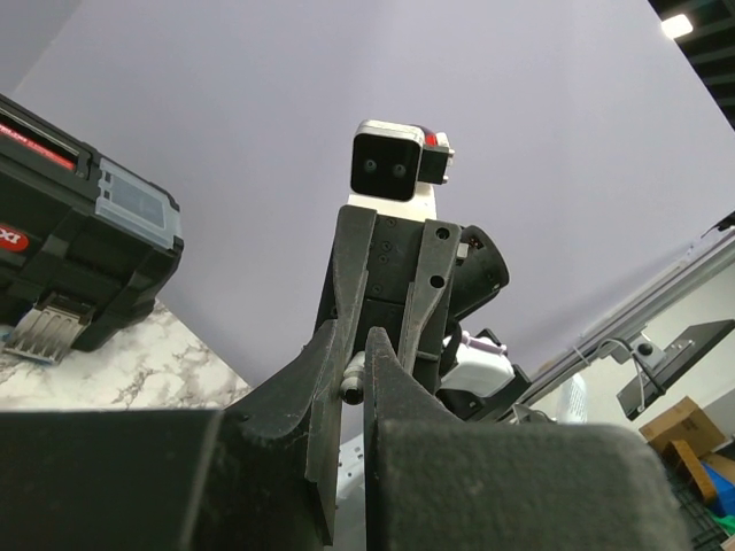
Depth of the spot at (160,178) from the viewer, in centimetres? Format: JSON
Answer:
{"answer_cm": 81.8}
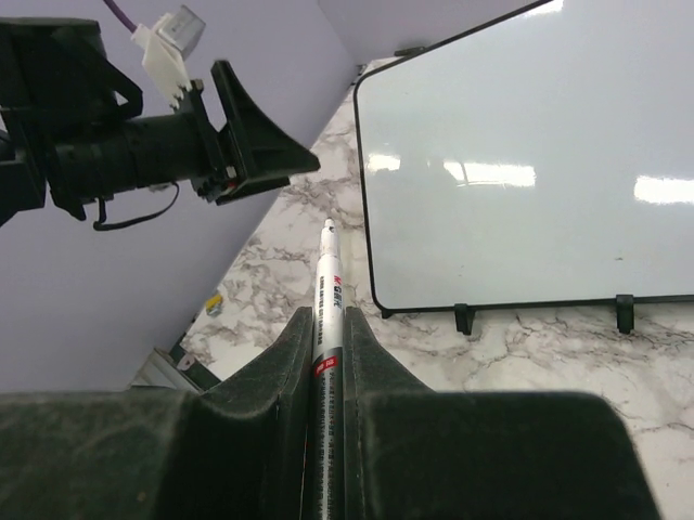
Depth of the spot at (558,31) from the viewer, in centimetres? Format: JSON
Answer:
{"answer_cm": 40.2}
